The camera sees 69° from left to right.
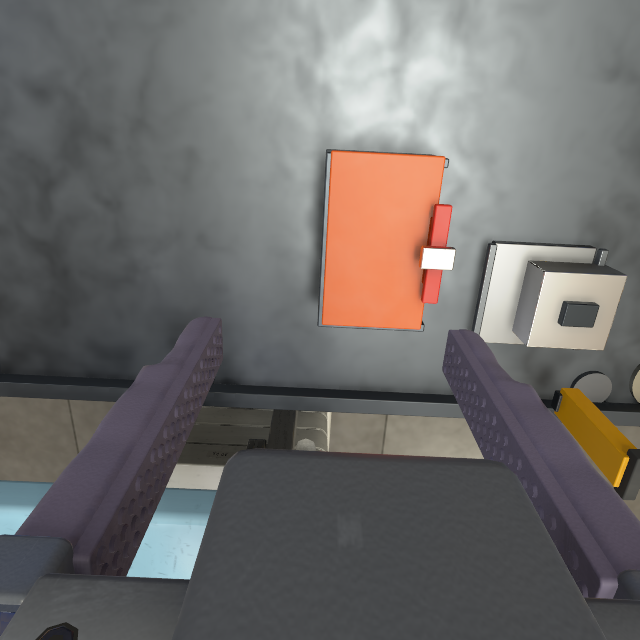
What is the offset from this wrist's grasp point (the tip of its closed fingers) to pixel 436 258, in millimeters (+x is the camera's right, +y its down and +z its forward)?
(119, -74, 322)

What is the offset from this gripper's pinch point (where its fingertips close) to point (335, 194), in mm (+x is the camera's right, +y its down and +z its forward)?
(12, -144, 327)

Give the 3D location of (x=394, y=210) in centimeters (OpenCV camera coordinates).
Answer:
(8.1, -11.9, 50.1)

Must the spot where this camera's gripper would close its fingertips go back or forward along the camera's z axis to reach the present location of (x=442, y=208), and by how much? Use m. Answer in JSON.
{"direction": "forward", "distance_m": 0.313}

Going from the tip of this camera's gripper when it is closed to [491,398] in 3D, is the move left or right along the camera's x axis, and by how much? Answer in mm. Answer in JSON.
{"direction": "right", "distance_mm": 41}

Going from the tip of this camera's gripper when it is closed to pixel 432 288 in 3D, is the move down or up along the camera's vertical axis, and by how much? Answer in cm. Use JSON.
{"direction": "up", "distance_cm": 4.4}

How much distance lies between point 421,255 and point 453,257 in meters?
0.034

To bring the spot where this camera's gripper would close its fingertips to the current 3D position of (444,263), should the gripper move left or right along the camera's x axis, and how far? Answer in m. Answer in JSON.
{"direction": "right", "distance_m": 0.128}

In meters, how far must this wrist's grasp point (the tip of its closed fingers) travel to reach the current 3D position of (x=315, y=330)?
0.480

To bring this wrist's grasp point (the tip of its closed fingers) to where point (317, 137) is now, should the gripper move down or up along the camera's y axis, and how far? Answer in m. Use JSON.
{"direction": "up", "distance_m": 0.227}

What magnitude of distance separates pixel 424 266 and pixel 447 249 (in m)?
0.029

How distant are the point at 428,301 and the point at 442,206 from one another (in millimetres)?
106

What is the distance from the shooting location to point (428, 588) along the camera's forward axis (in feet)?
0.115

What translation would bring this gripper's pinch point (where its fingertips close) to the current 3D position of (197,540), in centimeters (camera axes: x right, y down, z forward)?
(-13.8, 23.0, 33.0)

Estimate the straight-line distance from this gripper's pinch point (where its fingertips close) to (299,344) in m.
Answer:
0.490

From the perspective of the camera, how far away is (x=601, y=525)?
3.25 inches

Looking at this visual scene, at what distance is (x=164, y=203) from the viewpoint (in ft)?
1.911

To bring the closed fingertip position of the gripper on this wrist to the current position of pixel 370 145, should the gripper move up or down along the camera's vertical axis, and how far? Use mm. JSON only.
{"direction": "up", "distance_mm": 218}

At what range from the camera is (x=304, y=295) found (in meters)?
0.628

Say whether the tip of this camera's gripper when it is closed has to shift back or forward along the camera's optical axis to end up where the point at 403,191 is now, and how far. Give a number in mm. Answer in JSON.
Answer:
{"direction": "forward", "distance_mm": 325}
